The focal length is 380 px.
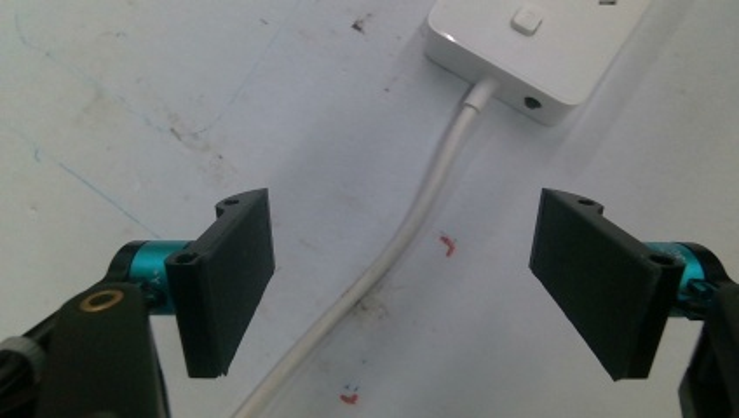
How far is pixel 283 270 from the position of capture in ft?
0.689

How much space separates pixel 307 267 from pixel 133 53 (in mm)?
177

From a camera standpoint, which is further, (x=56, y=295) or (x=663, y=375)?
(x=56, y=295)

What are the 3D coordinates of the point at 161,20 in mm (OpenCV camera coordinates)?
(-133, -120, 238)

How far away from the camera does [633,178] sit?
195 millimetres

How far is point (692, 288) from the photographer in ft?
0.250

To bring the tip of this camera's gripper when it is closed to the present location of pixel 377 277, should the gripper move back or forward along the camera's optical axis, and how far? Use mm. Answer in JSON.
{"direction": "forward", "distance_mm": 89}

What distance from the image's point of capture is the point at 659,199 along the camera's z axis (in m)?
0.192

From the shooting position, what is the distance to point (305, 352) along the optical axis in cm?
20.3

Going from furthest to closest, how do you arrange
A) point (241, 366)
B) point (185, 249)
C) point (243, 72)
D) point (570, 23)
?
point (243, 72) > point (241, 366) > point (570, 23) > point (185, 249)

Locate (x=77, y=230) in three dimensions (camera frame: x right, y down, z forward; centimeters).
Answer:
(-17.8, 1.3, 22.9)

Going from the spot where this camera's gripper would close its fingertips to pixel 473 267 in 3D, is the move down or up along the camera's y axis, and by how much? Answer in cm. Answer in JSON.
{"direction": "down", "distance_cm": 2.3}

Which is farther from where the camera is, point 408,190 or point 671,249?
point 408,190

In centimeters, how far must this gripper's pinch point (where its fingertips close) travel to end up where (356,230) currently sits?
9.6

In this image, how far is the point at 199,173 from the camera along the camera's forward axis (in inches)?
8.78

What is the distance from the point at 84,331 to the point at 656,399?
9.17 inches

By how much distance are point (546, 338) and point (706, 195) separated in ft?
0.357

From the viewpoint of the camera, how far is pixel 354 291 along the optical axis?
203mm

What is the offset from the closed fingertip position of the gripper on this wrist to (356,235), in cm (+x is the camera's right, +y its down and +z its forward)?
(-1.7, 0.7, 9.4)

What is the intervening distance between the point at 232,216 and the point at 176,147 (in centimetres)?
16.4

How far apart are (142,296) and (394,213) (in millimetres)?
151

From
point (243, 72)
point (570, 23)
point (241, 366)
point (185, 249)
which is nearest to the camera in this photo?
point (185, 249)

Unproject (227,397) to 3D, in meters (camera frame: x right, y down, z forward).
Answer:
(-0.078, 0.103, 0.205)

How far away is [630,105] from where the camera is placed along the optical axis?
19.9 centimetres

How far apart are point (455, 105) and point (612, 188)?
0.304 ft

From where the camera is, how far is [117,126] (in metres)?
0.233
